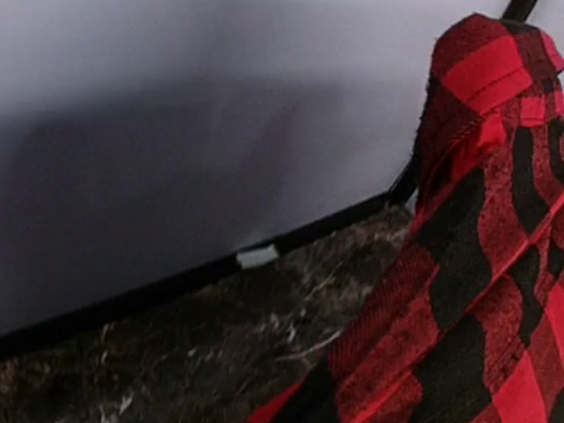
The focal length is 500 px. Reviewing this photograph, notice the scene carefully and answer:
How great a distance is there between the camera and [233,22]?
1.184ft

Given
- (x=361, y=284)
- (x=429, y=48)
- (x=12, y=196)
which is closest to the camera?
(x=12, y=196)

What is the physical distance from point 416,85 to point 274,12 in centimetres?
34.6

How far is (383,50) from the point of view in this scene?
54.1 cm

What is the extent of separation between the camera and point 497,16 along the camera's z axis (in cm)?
69.4

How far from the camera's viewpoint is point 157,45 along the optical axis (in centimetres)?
32.8

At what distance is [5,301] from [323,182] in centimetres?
43.8

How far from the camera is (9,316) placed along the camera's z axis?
430mm

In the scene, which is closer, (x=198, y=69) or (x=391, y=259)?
(x=198, y=69)

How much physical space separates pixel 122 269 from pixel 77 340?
0.298ft

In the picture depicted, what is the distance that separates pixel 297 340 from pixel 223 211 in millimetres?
177

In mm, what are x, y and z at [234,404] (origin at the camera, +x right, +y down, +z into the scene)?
(-44, 200, 490)

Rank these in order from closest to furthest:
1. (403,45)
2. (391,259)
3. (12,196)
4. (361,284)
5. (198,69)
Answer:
(12,196) < (198,69) < (403,45) < (361,284) < (391,259)

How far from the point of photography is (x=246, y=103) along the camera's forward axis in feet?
1.468

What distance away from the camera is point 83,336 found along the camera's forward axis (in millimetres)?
470

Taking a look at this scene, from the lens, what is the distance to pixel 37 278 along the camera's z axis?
41.9 cm

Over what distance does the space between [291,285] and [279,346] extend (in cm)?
9.6

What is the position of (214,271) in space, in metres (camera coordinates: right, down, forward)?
(-0.084, 0.074, 0.616)

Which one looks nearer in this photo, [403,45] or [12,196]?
[12,196]

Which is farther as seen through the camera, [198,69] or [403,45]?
[403,45]

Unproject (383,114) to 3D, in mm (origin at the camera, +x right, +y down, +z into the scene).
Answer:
(139, -130, 661)

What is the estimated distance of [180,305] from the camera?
1.805ft

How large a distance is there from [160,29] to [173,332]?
329 mm
